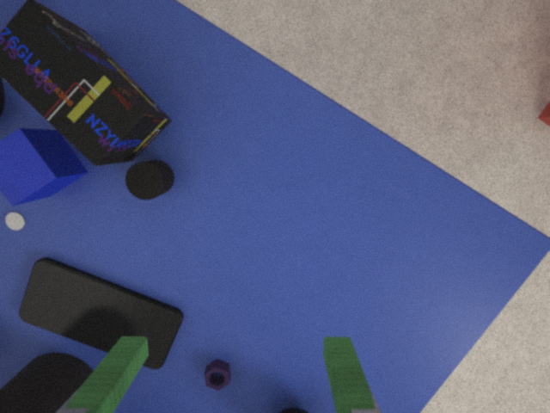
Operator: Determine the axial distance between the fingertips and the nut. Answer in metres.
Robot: 0.210
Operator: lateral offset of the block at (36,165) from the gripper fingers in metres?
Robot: left 0.183
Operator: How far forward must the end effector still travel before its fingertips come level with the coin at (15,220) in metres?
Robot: 0.206
